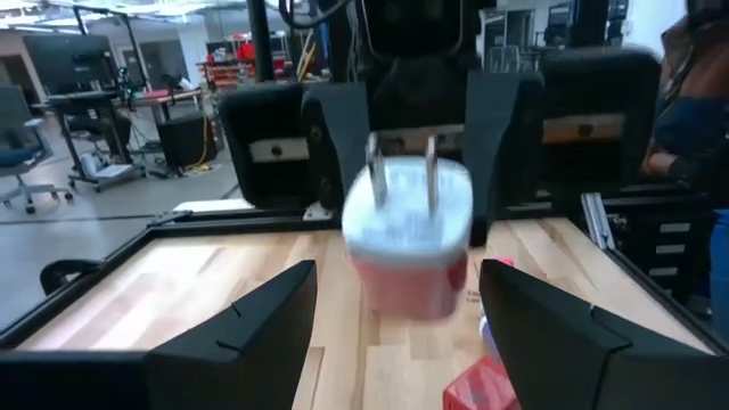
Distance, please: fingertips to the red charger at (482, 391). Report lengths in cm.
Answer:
23.0
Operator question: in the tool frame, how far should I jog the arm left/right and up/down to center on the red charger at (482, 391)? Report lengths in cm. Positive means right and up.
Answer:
[7.9, -17.6]
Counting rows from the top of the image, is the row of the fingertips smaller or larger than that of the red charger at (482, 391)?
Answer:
smaller
